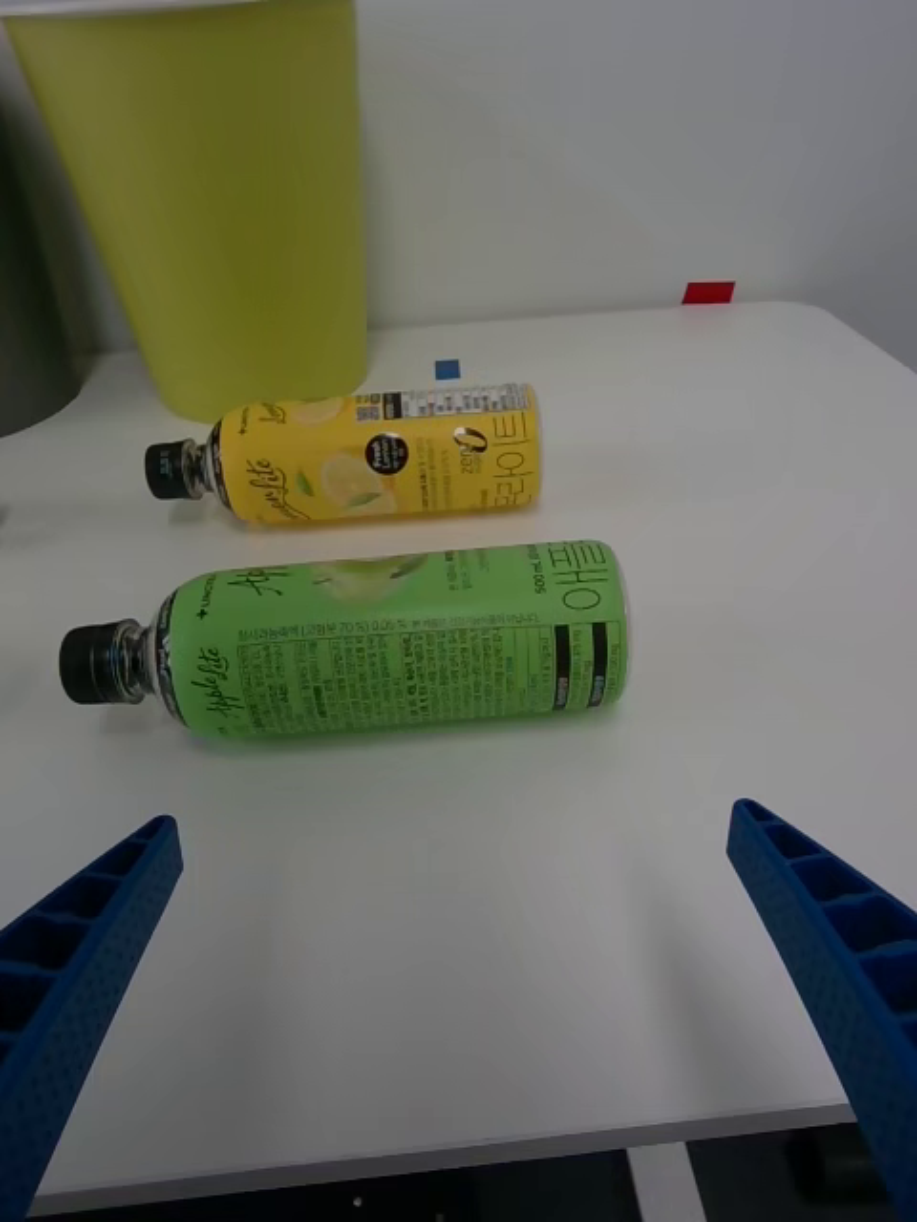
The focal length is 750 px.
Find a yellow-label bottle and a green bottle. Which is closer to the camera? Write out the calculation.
Yellow-label bottle: pixel (472, 447), depth ≈ 37.1 cm
Green bottle: pixel (526, 631), depth ≈ 25.4 cm
Comparison: 25.4 < 37.1
Answer: green bottle
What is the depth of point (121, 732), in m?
0.30
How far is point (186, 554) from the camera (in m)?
0.40
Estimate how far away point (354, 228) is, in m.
0.49
